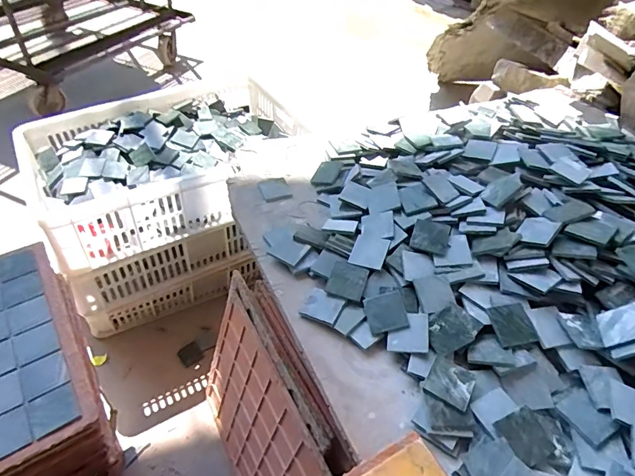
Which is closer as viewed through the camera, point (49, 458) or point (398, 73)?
point (49, 458)

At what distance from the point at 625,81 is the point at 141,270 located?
1.207 meters

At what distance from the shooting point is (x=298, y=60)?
207.1cm

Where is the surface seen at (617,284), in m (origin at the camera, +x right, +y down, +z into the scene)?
(0.384, 0.059, 0.561)

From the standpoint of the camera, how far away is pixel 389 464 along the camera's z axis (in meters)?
0.439

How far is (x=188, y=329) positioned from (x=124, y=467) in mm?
331

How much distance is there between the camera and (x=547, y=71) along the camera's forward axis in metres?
1.284

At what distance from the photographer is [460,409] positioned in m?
0.473

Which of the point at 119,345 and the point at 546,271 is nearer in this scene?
the point at 546,271

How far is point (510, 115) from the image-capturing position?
85.6cm

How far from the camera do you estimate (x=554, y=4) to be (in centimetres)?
146.0

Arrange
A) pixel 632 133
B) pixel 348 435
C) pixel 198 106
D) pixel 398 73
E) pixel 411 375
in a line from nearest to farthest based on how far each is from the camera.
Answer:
pixel 348 435
pixel 411 375
pixel 632 133
pixel 198 106
pixel 398 73

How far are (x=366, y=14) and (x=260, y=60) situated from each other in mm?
694

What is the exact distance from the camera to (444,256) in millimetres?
602

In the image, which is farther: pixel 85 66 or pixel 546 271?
pixel 85 66

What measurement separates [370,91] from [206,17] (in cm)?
81.7

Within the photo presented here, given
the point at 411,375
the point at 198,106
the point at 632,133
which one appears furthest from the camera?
the point at 198,106

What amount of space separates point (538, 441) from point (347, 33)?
2.117 meters

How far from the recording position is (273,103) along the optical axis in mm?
1079

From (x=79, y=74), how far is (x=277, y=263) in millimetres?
1101

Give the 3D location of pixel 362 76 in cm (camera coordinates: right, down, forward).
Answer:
(21.9, -79.7, 207.6)

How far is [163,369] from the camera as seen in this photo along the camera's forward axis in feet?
3.315

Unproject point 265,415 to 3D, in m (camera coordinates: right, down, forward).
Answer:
(-0.088, 0.298, 0.721)
